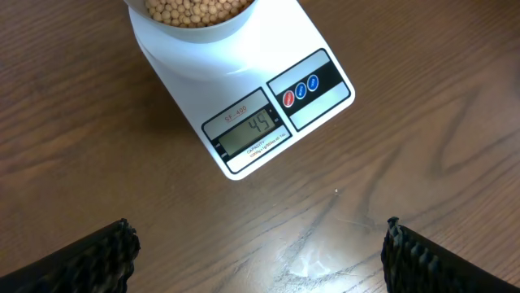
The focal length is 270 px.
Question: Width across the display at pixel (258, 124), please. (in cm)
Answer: 1.9 centimeters

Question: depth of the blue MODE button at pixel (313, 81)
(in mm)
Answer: 255 millimeters

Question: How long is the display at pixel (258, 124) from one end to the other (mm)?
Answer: 52 millimeters

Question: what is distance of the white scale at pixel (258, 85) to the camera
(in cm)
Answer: 24.7 centimeters

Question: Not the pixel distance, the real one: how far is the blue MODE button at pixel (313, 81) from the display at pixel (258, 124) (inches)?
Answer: 2.7 inches

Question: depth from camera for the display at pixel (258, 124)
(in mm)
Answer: 248 millimeters

